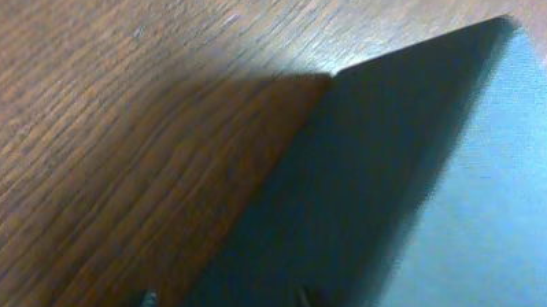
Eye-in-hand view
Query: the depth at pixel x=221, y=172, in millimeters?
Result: 180 mm.
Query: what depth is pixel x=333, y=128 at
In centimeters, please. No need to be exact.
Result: 18 cm.
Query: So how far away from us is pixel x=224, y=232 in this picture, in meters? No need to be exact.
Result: 0.18 m.
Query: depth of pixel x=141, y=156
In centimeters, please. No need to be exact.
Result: 16 cm.
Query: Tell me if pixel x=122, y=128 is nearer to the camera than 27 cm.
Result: Yes.
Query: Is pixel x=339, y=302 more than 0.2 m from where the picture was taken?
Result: No.
